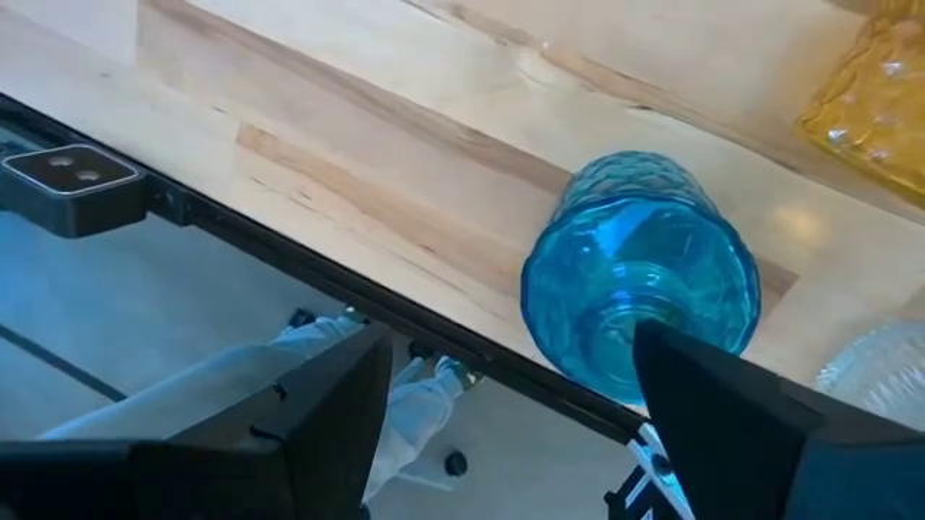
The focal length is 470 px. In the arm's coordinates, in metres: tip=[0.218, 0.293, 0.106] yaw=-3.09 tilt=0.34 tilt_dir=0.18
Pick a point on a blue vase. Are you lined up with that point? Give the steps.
Blue vase: at (639, 275)
Where the gripper would land: (535, 302)
Gap right in the image ≈ 0.025 m
Gap up in the image ≈ 0.012 m
Image right, in the arm's axes = (cos(yaw), sin(yaw)) = (cos(-3.09), sin(-3.09)) = (-0.999, -0.052)
Image up, in the arm's axes = (-sin(yaw), cos(yaw)) = (0.052, -0.999)
Move = gap right * image right + gap up * image up = 0.025 * (-0.999, -0.052) + 0.012 * (0.052, -0.999) = (-0.024, -0.013) m
New position = tip + move = (0.218, 0.293) + (-0.024, -0.013) = (0.194, 0.280) m
Length of the move = sqrt((-0.024)^2 + (-0.013)^2) = 0.027 m
Lined up (within 0.02 m)? 0.027 >= 0.02, so no
